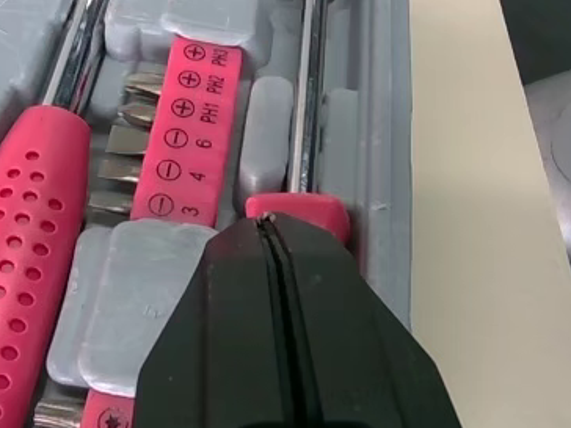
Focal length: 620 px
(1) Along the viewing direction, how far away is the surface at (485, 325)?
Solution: 125 mm.
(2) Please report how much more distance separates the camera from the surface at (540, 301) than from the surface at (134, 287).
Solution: 28 mm.
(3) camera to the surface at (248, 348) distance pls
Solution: 64 mm.
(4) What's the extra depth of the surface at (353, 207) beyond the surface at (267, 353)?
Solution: 56 mm.
